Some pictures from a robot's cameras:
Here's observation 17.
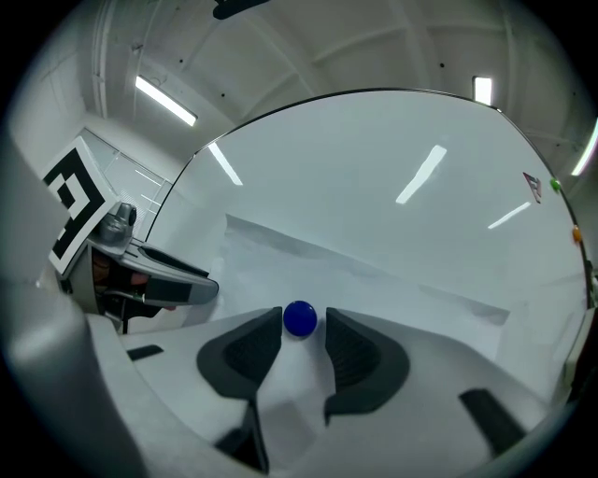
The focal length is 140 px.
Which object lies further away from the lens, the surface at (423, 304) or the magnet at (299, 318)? the magnet at (299, 318)
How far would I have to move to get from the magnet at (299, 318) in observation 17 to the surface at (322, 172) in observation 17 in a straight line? around 168 millimetres
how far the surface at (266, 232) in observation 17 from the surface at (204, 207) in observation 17 around 194 millimetres
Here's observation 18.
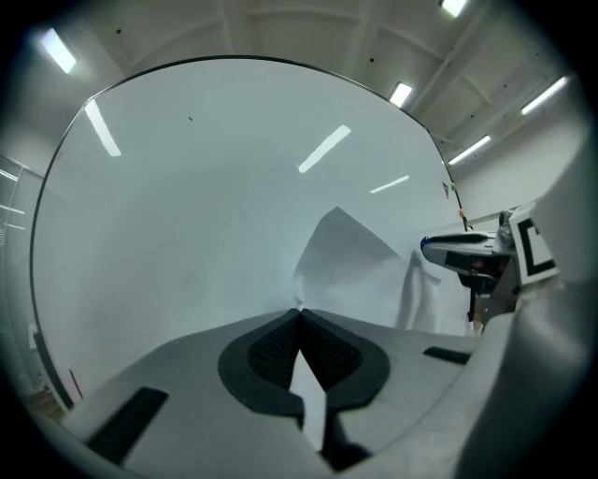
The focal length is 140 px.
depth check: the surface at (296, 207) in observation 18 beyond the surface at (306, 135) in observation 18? no
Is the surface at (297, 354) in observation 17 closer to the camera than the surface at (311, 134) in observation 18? yes
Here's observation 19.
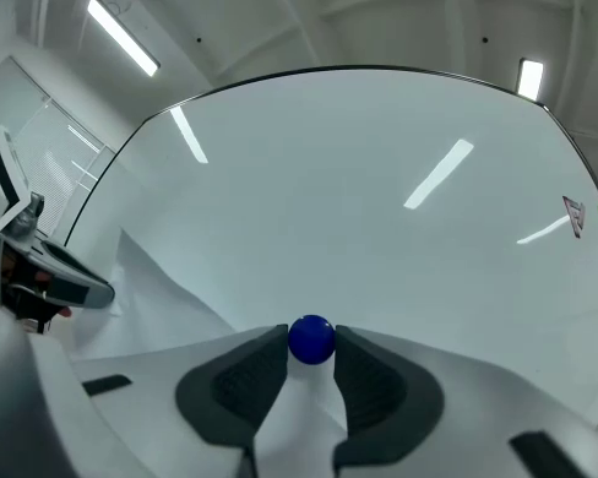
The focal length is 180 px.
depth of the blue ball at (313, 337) around 102 millimetres
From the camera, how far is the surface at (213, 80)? around 1982 millimetres
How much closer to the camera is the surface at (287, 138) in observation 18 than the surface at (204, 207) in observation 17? 81 millimetres
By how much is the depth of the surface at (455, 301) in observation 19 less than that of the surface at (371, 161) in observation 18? 97 millimetres
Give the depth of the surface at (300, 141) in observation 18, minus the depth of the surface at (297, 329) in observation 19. 71 millimetres
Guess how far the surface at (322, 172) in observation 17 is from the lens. around 171 millimetres
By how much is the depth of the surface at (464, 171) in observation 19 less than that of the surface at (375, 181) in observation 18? 49 millimetres
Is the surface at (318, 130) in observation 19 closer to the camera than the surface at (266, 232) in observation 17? no
